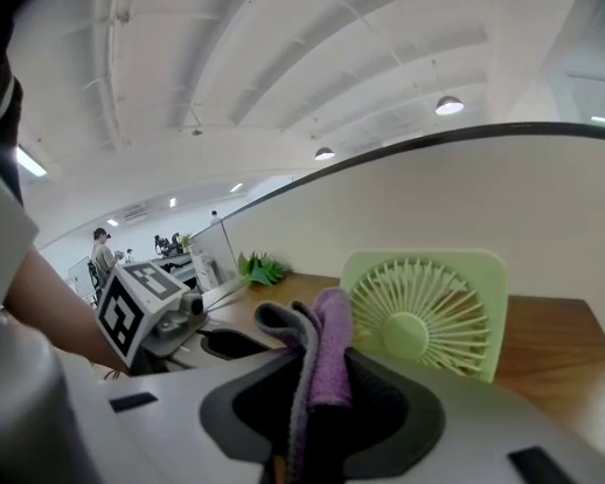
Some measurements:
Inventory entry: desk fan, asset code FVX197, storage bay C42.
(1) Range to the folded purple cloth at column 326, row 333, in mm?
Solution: 96mm
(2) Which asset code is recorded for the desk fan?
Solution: The desk fan's asset code is FVX197.
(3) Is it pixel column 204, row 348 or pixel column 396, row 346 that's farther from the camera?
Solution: Pixel column 204, row 348
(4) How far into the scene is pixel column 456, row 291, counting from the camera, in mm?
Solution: 86mm
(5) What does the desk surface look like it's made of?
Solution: It looks like wood, or a wood-effect finish, in a warm brown.
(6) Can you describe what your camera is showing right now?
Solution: A gripper is holding up a folded cloth in front of a wooden desk, with a light green fan and some green leaves behind it. On the left there is an arm and a device bearing black-and-white square markers. Further back is an open office with a person in a dark cap, under a white ceiling with hanging lamps.
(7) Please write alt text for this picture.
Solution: Wide-angle view of a gripper holding a purple and grey cloth near a green fan on a desk.
